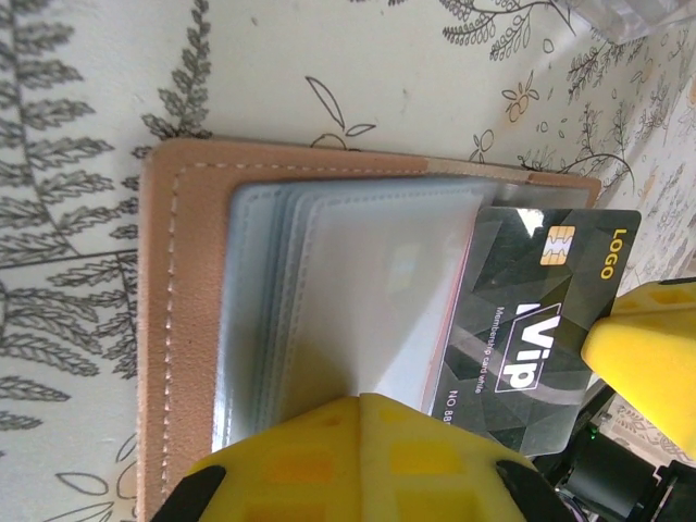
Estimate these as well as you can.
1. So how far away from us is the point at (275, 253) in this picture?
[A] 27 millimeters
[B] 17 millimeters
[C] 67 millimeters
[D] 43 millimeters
[C] 67 millimeters
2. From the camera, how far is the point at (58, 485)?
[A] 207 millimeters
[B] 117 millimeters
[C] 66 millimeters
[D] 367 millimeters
[C] 66 millimeters
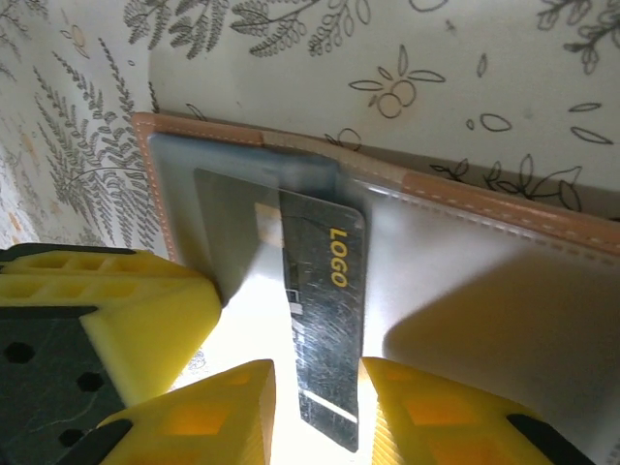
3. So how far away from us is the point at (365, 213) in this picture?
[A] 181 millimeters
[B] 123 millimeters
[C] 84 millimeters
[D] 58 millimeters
[C] 84 millimeters
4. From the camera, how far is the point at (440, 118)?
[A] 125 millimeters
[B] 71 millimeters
[B] 71 millimeters
